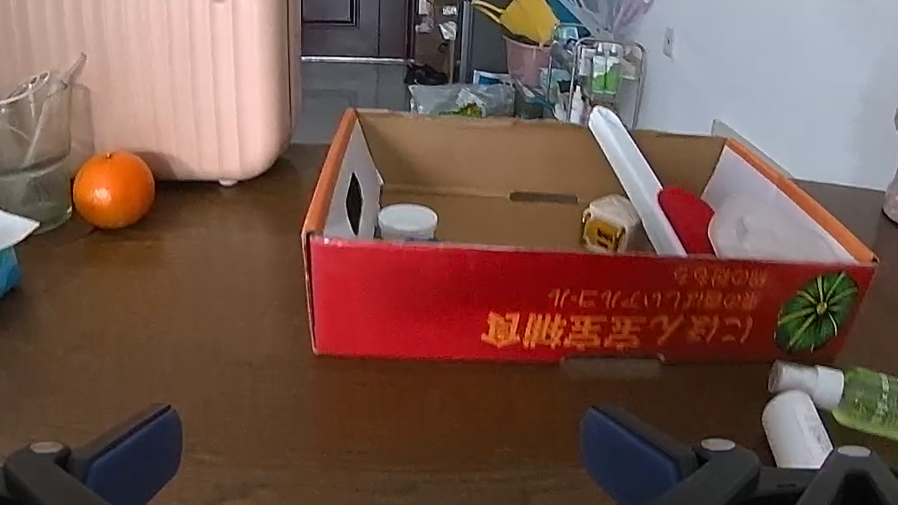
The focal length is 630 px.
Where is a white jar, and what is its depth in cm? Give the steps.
Location: (406, 224)
Edges: (377, 222), (438, 222)
Size in pixels = 438 - 377 = 61 px
Physical size: about 4.2 cm
Depth = focal length * physical size / size in pixels = 630 * 4.2 / 61 = 43.4 cm
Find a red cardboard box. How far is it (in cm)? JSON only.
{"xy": [556, 300], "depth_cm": 30.1}
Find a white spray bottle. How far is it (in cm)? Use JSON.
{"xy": [800, 430], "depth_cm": 23.0}
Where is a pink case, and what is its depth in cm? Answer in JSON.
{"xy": [135, 48], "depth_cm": 45.1}
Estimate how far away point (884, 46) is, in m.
0.77
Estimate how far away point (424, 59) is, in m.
4.29
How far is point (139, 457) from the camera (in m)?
0.11
